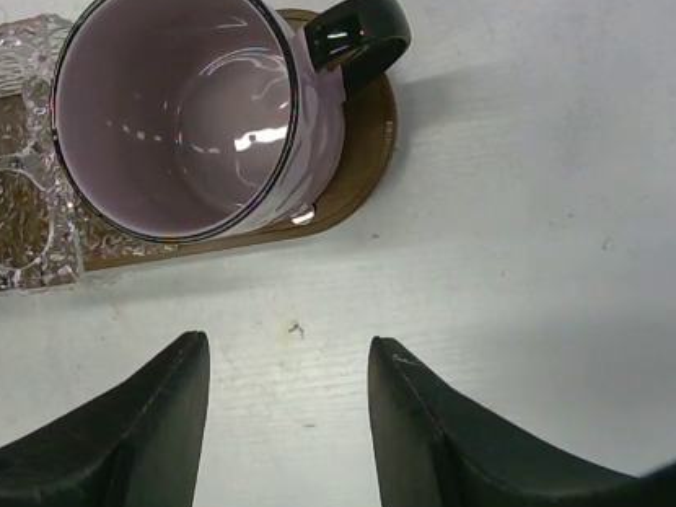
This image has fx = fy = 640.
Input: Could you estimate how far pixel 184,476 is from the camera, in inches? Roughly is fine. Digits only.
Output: 5
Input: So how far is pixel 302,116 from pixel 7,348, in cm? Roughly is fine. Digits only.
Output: 26
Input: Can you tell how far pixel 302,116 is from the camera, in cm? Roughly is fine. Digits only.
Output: 20
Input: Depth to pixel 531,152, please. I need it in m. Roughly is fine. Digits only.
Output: 0.29
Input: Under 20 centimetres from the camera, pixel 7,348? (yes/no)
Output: no
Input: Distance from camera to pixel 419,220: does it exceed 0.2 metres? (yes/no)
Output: yes
